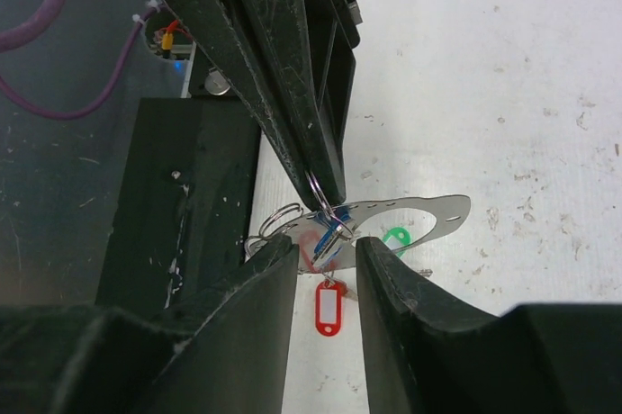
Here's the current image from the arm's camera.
fingertip plane to the red tag located at (x=329, y=292): 3.0 inches
